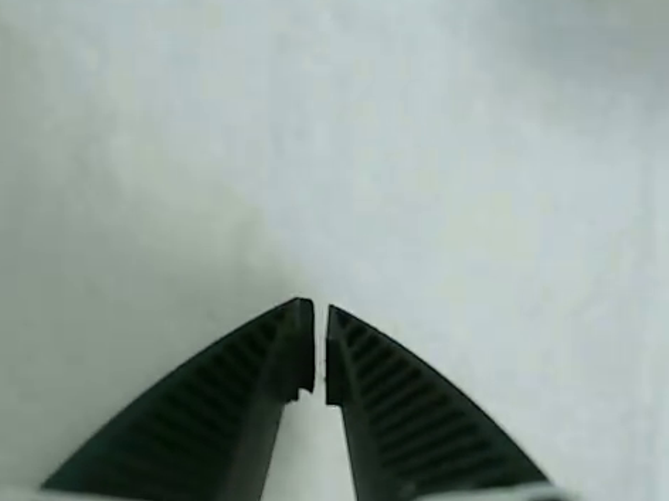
Query: Would you say the spot at pixel x=444, y=423 lies more than 9 in from where the camera is?
a) No b) Yes
Result: a) No
Query: How far away does the spot at pixel x=502, y=459 sit from the point where this was shot?
a) 7.0 in b) 1.8 in c) 3.5 in
Result: c) 3.5 in
Query: Is the spot at pixel x=658, y=304 out past 3 in from the camera?
a) No b) Yes
Result: b) Yes
Query: From this vantage point, how far off is the spot at pixel x=64, y=137?
a) 10.6 in b) 37.8 in c) 5.6 in d) 20.1 in
Result: c) 5.6 in
Query: What's the camera depth reading for the spot at pixel x=635, y=460?
a) 2.7 in b) 5.6 in c) 1.9 in d) 3.9 in
Result: b) 5.6 in
Query: Tell me the distance from the camera to the spot at pixel x=613, y=91.
a) 3.0 in b) 22.4 in c) 5.9 in d) 11.4 in
Result: c) 5.9 in
Query: Checking: how far is the spot at pixel x=54, y=377 from my camera right now?
a) 2.9 in b) 5.5 in c) 10.3 in
Result: b) 5.5 in
Query: What's the straight distance from the spot at pixel x=613, y=91 over to the spot at pixel x=444, y=423?
a) 3.8 in b) 2.6 in
Result: a) 3.8 in
